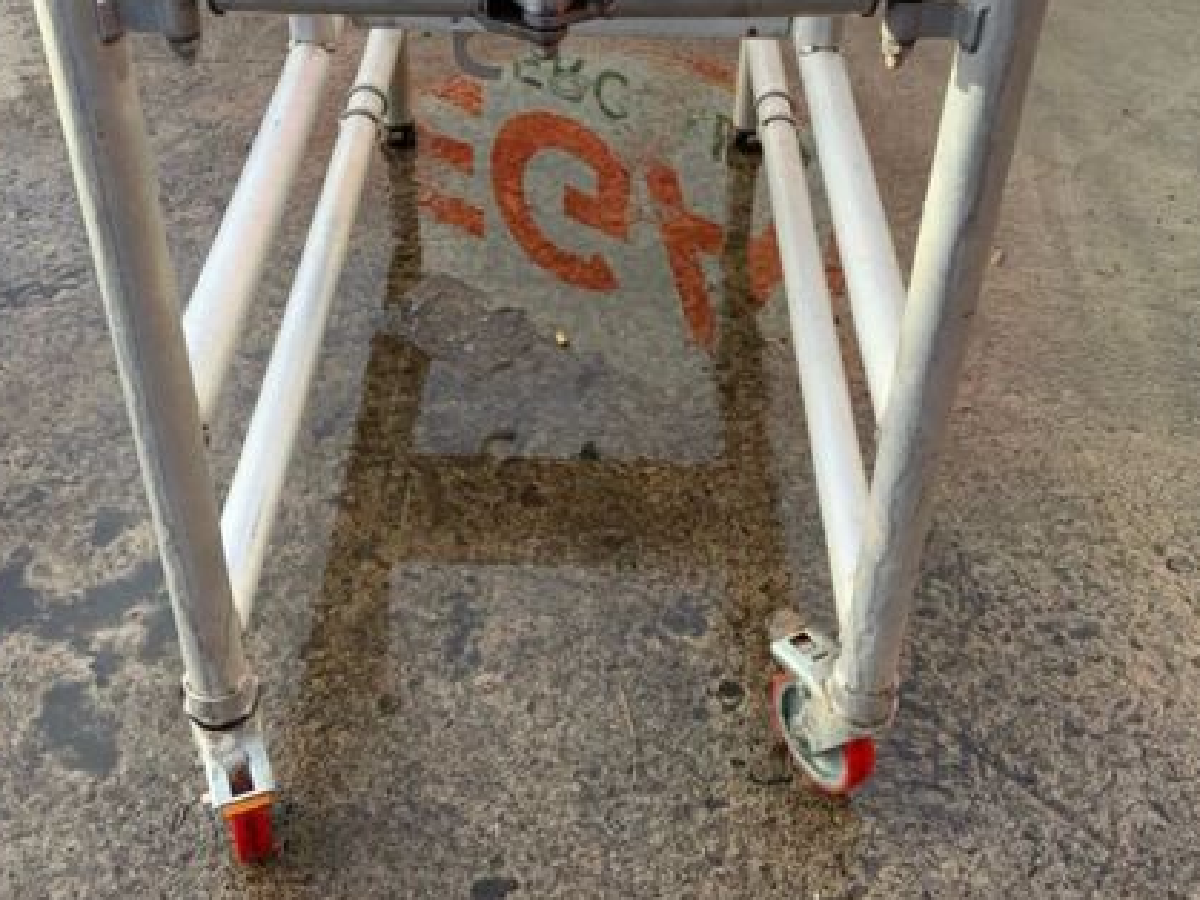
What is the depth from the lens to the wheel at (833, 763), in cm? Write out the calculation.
Edges: (768, 687), (872, 773)
True span parallel to the image plane ~ 13.5 cm
Span in pixels = sqrt((872 - 768)**2 + (773 - 687)**2) = 135 px
Focal length ~ 1440 px
Distance from the camera = focal length * true span / span in pixels = 1440 * 13.5 / 135 = 144.0 cm
